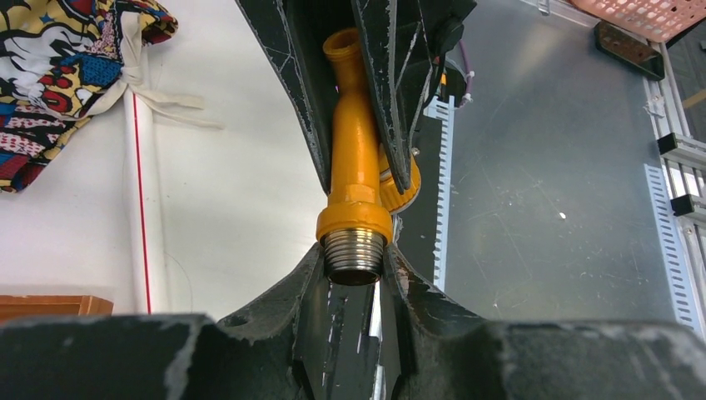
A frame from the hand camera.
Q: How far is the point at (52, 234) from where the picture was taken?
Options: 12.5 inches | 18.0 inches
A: 12.5 inches
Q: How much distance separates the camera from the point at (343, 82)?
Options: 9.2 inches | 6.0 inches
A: 6.0 inches
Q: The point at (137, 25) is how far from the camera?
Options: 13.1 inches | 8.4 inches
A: 13.1 inches
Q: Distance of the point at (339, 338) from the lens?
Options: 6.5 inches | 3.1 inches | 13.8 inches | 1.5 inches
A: 13.8 inches
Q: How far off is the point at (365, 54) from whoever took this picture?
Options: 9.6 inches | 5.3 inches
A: 5.3 inches
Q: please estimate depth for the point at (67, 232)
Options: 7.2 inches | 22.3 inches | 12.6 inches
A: 12.6 inches
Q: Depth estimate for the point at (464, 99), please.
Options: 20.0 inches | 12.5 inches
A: 20.0 inches
